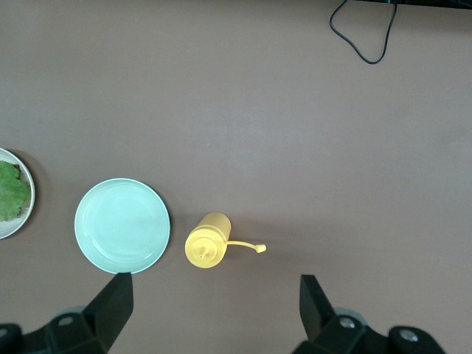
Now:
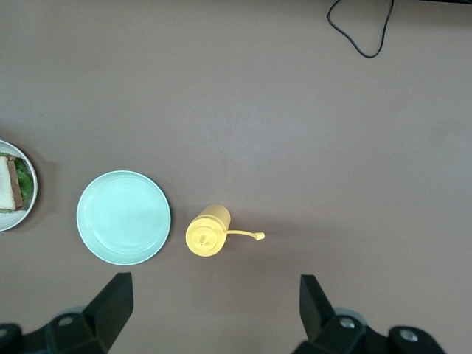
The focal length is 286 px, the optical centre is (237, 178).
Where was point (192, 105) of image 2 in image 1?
[192, 111]
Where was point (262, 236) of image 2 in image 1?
[264, 248]
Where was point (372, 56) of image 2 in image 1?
[374, 62]
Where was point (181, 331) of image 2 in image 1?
[181, 341]
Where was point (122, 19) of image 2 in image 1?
[121, 25]
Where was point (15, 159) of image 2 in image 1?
[12, 166]
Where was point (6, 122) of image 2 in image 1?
[3, 128]
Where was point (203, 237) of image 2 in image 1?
[203, 248]
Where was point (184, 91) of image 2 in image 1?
[184, 98]
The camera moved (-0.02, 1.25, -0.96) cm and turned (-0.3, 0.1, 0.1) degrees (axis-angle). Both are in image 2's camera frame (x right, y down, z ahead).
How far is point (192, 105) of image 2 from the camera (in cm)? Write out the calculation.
Match in image 1: (192, 111)
Lens distortion: small
With the camera's turn undone = (192, 111) rotated by (0.3, -0.1, -0.1) degrees = (191, 109)
Parallax in y = 109 − 105 = 4 px, too small to triangulate
Estimated depth ≈ 60.0 cm
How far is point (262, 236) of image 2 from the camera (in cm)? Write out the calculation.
Match in image 1: (264, 248)
Lens distortion: small
With the camera's turn undone = (264, 248) rotated by (0.3, -0.1, -0.1) degrees = (264, 246)
Parallax in y = 246 − 236 = 10 px
Pixels from centre = 246 − 178 = 68 px
Depth = (focal length × move down − pixels from centre × move ahead) ÷ parallax = (286 × 1.25 − 68 × (-0.96)) ÷ 10 = (357.5 − (-65.28)) ÷ 10 = 422.78 ÷ 10 = 42.3 cm
